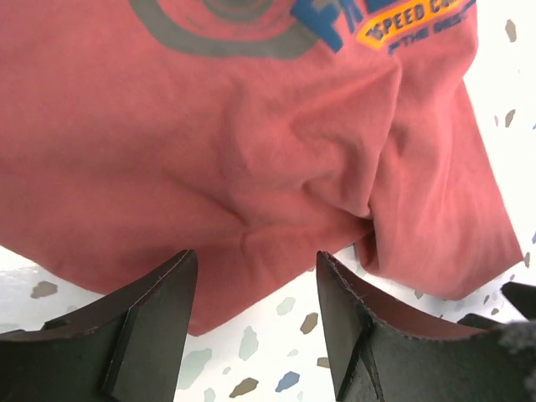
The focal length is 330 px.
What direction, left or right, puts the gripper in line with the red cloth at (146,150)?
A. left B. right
A
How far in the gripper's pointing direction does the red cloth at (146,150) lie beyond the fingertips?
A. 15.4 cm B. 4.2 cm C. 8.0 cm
B
